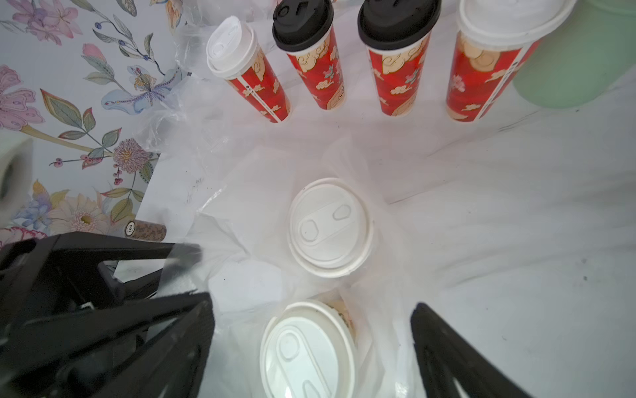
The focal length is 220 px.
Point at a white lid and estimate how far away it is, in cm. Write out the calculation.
Pixel: (330, 232)
Endpoints: (297, 194), (359, 265)
Size in pixels = √((359 − 297)² + (265 − 194)²) = 94 px
Actual size ≈ 8.5 cm
Depth = focal length × actual size / size in pixels = 220 × 8.5 / 94 = 19.9 cm
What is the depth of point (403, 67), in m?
0.279
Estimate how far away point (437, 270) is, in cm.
31.7
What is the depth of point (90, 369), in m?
0.090
